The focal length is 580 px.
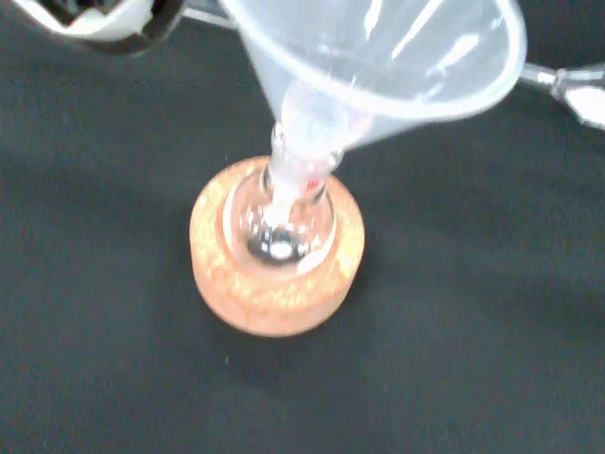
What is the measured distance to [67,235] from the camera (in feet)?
0.896

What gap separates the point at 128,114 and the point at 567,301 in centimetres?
24.9

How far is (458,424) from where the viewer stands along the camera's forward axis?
0.831ft

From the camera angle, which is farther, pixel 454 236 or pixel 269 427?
pixel 454 236

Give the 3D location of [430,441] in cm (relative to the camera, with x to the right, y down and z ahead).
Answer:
(5.3, 9.1, 24.8)

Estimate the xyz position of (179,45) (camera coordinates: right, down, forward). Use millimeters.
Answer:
(-75, -109, 346)

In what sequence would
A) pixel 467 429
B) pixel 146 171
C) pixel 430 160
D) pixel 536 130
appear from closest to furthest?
pixel 467 429
pixel 146 171
pixel 430 160
pixel 536 130

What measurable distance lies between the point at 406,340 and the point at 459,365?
1.03 inches

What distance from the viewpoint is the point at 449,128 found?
342mm

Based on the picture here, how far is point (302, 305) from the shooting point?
0.241m

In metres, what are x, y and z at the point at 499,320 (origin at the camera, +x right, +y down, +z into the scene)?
(0.094, 0.045, 0.282)

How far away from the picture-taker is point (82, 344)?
0.248m

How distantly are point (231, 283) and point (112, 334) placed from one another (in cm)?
5.9

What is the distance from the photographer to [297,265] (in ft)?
0.803

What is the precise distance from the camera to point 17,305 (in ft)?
0.830

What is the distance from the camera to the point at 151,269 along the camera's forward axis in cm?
27.0

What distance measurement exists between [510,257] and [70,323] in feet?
0.708

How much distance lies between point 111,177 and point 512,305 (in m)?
0.210

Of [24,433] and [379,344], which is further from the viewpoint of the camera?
[379,344]

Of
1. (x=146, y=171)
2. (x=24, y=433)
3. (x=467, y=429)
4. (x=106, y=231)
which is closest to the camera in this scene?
(x=24, y=433)

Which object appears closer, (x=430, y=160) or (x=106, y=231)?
(x=106, y=231)

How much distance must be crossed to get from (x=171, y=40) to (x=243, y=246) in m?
0.167

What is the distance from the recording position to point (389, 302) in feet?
0.914
